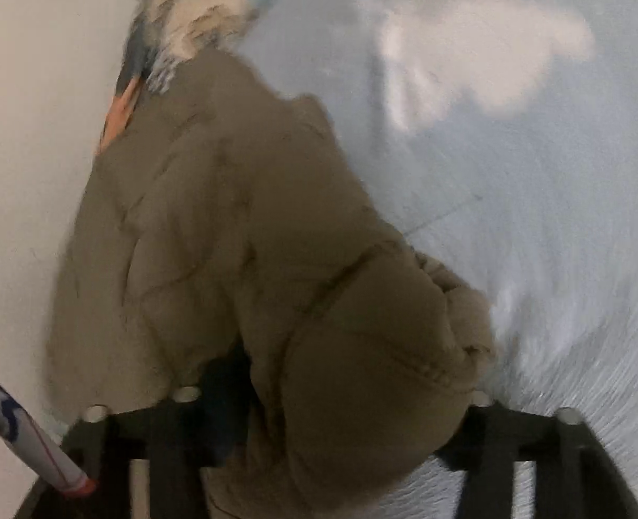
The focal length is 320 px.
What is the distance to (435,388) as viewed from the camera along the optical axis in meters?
0.070

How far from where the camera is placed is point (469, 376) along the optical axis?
2.86 inches

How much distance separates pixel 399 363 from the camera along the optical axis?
0.243ft

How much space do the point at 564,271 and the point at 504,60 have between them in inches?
4.06

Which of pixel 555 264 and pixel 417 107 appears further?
pixel 417 107

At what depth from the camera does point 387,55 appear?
17.0 cm

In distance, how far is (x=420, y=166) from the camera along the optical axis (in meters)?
0.138

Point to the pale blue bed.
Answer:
[571,212]

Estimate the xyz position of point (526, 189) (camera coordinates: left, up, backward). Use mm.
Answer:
(-76, 25, -100)

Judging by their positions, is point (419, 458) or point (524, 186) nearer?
point (419, 458)

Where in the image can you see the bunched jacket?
[241, 254]

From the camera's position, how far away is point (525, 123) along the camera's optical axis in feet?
0.339

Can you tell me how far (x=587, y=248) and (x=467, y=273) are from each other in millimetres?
47

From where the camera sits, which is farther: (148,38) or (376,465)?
(148,38)

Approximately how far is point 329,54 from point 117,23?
84.3cm

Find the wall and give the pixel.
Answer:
(3, 107)

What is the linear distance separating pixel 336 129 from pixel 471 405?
0.561 ft

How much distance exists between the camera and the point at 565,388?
0.075 m

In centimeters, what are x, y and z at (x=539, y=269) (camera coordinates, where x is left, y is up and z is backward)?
(-7.5, -0.4, -9.1)

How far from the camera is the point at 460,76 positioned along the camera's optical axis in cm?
13.0
